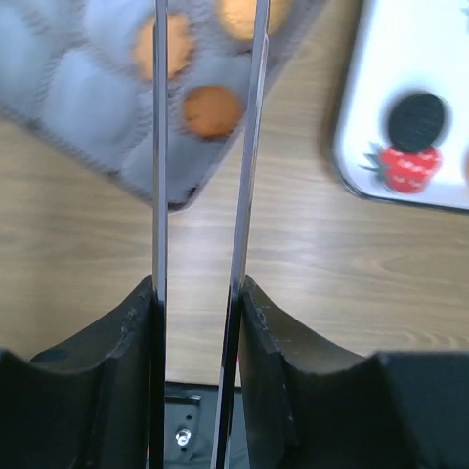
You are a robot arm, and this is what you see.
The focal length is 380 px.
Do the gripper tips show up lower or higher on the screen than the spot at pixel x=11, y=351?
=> Higher.
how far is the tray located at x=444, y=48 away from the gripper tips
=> 11.0 inches.
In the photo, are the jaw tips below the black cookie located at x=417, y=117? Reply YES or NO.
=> YES.
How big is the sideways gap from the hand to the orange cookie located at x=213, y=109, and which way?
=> Right by 0.4 inches.
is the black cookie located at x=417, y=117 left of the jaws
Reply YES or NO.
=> NO.
